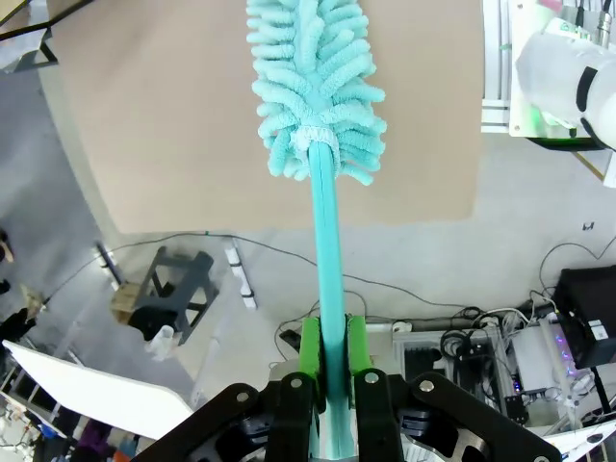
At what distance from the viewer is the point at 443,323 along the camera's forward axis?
1.812 meters

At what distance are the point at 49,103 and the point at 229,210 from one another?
5.288ft

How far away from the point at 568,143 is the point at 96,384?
5.221ft

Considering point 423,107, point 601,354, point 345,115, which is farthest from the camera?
point 601,354

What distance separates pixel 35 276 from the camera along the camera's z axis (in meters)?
2.261

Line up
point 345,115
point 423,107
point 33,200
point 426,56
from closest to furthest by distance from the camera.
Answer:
point 345,115
point 426,56
point 423,107
point 33,200

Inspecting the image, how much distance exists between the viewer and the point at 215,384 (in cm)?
264.1

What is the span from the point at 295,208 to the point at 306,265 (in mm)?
1246

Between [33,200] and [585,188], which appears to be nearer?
[585,188]

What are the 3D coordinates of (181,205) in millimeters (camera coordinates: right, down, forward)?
(-208, -50, 525)

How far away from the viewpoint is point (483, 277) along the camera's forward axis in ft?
5.250

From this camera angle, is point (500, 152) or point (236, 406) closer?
point (236, 406)

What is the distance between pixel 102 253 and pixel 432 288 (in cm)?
195.7

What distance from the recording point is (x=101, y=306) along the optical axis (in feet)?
7.606

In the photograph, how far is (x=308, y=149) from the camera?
14.5 centimetres

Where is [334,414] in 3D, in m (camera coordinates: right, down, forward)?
(0.008, 0.070, 0.125)

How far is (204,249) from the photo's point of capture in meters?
1.790

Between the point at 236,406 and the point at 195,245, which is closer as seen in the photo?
the point at 236,406

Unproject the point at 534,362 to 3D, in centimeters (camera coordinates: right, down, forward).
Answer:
(116.9, 66.1, 150.9)

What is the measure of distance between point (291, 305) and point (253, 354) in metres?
0.615

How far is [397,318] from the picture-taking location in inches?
72.97

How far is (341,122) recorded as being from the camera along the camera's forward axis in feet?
0.484

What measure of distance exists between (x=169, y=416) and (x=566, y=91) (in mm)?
1444
